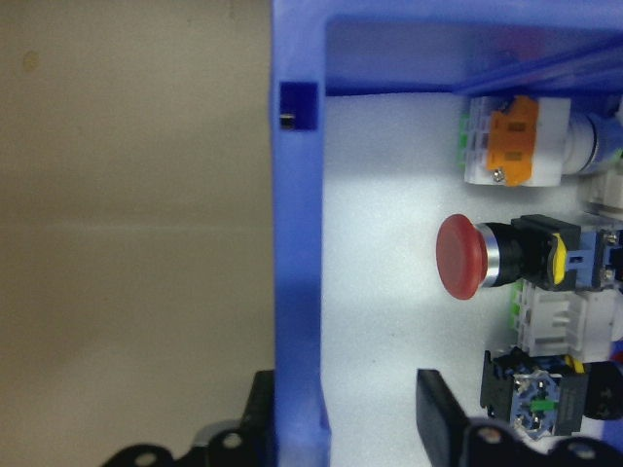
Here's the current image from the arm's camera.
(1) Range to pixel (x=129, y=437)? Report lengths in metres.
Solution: 0.256 metres.
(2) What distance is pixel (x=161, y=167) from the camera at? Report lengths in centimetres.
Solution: 22.6 centimetres.
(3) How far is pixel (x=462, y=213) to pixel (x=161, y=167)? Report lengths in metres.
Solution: 0.151 metres.
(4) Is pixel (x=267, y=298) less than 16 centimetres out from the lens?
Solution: No.
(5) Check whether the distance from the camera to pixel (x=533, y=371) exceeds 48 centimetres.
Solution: No.
